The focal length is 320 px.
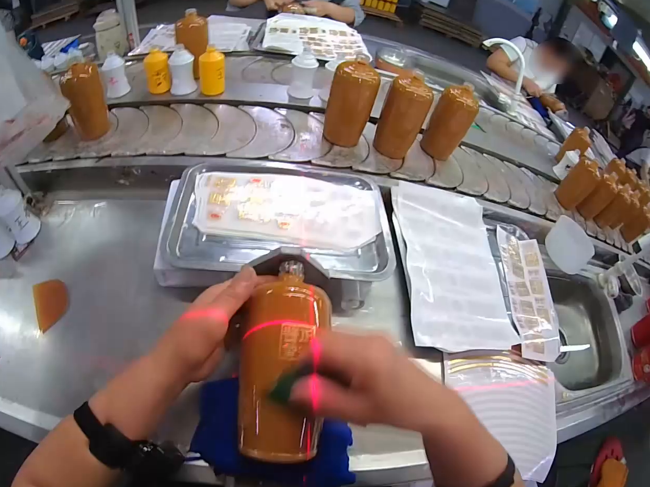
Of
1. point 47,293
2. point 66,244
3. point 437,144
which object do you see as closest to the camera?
point 47,293

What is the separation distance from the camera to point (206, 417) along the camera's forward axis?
30.4cm

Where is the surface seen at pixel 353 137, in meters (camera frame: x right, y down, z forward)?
(0.060, -0.206, 0.603)

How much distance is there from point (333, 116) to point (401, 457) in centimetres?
55.3

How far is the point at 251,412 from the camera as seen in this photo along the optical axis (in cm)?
24.8

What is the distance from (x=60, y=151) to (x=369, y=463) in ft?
2.47

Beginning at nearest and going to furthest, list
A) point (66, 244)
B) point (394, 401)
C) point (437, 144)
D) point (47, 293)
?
point (394, 401) → point (47, 293) → point (66, 244) → point (437, 144)

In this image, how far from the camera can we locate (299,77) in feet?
2.12

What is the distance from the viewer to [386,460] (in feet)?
1.04

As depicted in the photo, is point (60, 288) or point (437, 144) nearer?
point (60, 288)

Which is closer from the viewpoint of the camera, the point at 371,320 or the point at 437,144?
the point at 371,320

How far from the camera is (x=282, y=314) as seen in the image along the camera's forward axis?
28.8 cm

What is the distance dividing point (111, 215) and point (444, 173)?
0.65 meters

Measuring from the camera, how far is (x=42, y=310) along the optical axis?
0.31 m

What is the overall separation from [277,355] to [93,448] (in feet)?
0.62

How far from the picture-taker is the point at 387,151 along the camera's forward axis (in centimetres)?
62.7

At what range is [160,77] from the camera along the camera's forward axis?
56.8 centimetres

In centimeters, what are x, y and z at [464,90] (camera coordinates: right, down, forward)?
(29.2, -31.5, 56.0)

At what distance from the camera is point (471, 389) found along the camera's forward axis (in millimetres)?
405

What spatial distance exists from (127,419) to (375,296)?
0.37 meters

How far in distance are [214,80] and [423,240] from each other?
52.5cm

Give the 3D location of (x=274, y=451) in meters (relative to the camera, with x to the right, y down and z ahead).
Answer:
(-0.039, 0.183, 0.238)

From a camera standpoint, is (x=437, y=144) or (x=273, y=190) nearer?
(x=273, y=190)
